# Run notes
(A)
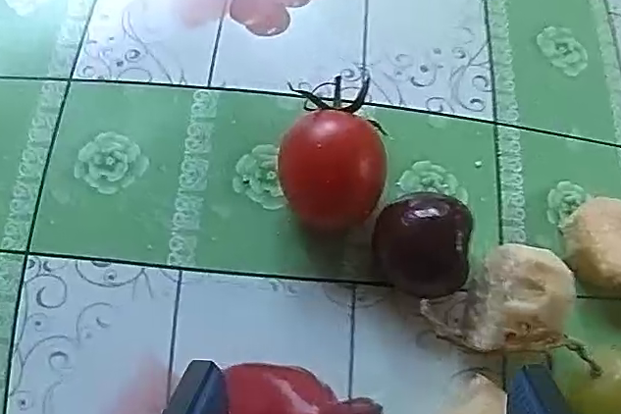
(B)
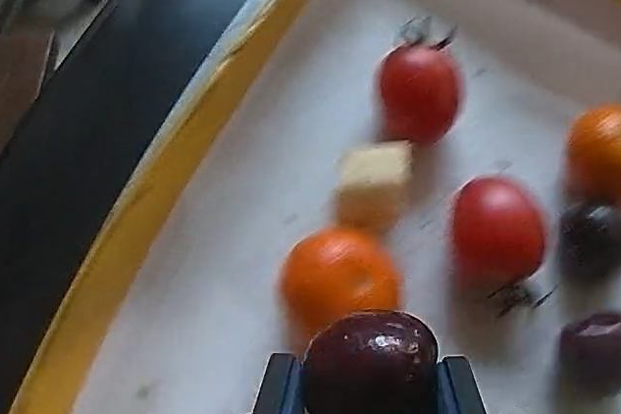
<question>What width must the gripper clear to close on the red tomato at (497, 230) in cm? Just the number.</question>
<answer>3.0</answer>
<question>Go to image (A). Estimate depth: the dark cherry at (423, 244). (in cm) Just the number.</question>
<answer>16.0</answer>
